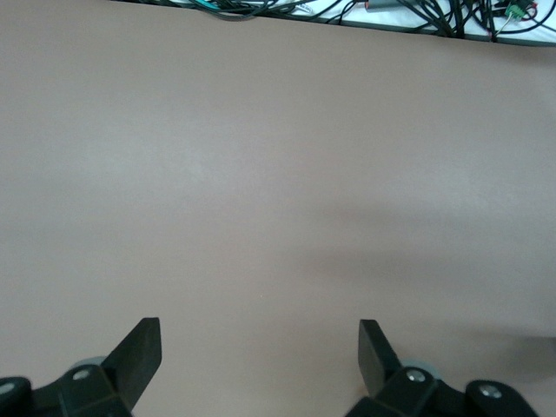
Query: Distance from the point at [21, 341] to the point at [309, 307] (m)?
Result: The distance is about 0.523 m.
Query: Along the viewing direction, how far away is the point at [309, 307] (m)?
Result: The depth is 0.595 m.
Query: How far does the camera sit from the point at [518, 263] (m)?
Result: Close to 0.586 m.
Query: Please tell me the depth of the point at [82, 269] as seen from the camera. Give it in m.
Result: The camera is 0.593 m from the point at [82, 269].
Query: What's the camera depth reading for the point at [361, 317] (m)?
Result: Approximately 0.595 m.
